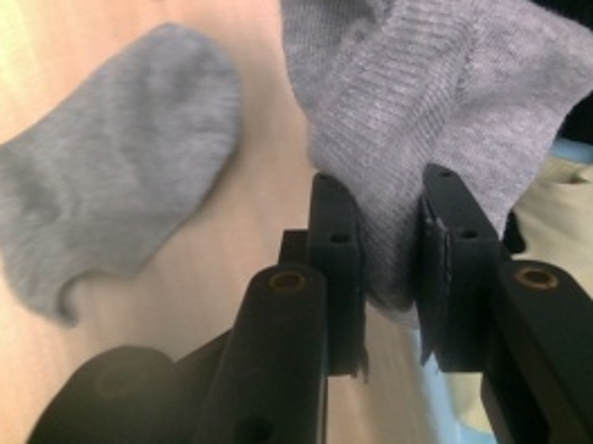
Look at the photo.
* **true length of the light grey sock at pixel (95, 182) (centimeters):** 13
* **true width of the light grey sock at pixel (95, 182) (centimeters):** 7
